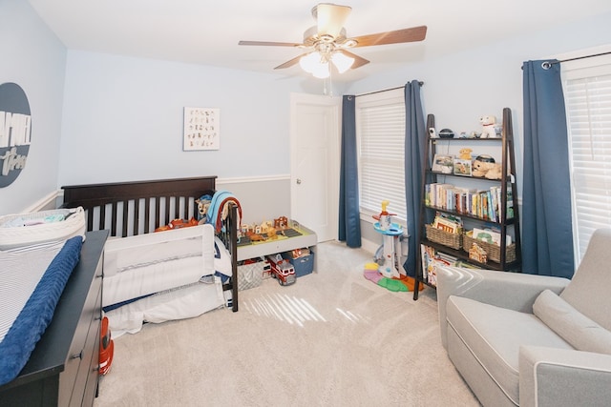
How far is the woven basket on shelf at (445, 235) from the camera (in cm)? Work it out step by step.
Edges: (425, 232), (462, 242)
True size ≈ 34.0 cm
Size in pixels = √((462 - 425)² + (242 - 232)²) = 38 px
Focal length ≈ 290 px
Distance = focal length × true size / size in pixels = 290 × 34.0 / 38 = 259.5 cm
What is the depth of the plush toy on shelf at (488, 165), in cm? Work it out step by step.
Edges: (471, 168), (501, 168)
True size ≈ 24.4 cm
Size in pixels = 501 - 471 = 30 px
Distance = focal length × true size / size in pixels = 290 × 24.4 / 30 = 235.9 cm
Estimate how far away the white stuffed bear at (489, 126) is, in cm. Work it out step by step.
Edges: (488, 115), (488, 138)
True size ≈ 18.3 cm
Size in pixels = 138 - 115 = 23 px
Distance = focal length × true size / size in pixels = 290 × 18.3 / 23 = 230.7 cm
